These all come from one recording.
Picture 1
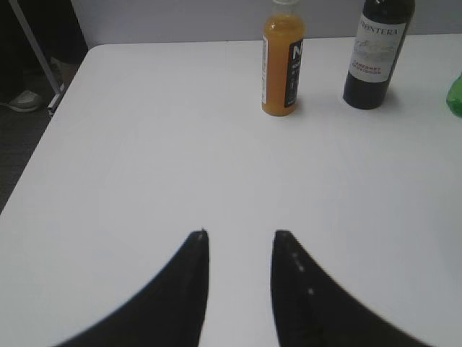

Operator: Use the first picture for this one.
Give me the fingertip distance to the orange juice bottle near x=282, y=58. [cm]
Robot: About 36.8 cm.
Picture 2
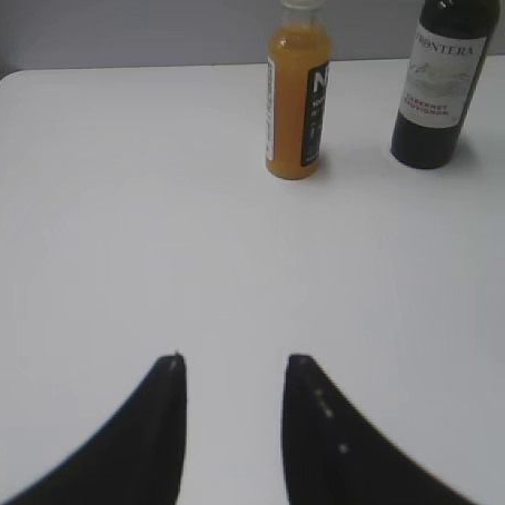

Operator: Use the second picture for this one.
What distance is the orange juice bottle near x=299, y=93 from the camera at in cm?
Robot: About 44.7 cm.
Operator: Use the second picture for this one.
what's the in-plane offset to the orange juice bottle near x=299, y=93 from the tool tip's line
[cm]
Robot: Right: 5.8 cm; up: 3.7 cm.
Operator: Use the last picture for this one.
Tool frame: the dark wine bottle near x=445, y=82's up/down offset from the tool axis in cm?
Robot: Up: 4.5 cm.
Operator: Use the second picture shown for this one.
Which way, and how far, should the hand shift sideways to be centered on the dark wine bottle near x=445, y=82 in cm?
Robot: Right: 17.6 cm.
